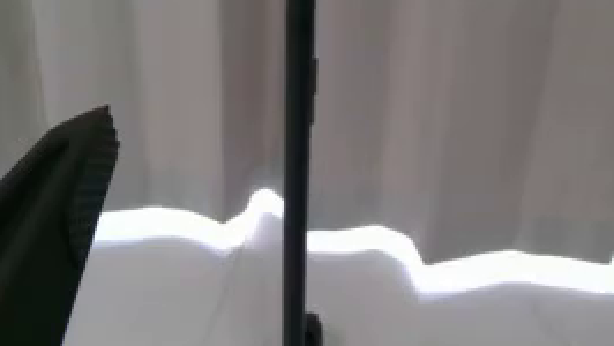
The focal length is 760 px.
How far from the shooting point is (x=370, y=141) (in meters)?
1.205

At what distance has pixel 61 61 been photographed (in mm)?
1199

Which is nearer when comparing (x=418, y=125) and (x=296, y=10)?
(x=296, y=10)

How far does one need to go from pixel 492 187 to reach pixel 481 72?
0.663ft

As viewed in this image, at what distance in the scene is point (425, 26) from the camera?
107.8 centimetres

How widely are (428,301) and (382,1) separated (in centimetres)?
45.2

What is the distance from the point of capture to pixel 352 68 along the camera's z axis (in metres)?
1.137

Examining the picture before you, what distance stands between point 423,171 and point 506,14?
0.288 metres

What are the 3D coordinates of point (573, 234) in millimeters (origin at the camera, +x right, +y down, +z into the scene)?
(439, 101, 1225)

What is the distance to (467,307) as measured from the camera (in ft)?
3.678

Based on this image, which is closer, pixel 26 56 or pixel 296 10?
pixel 296 10

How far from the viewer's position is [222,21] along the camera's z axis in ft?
3.601

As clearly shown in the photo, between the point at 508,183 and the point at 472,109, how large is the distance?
147mm

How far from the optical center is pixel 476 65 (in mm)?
1090

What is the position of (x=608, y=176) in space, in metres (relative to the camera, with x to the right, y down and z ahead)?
(0.470, 0.006, 1.154)

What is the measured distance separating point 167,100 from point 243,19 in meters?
0.192

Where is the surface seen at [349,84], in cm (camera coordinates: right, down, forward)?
(6.5, -13.7, 115.2)

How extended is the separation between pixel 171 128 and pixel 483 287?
1.820ft

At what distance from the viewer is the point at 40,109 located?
1.263 meters

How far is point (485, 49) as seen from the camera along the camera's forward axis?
1075mm

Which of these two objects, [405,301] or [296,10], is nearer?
[296,10]
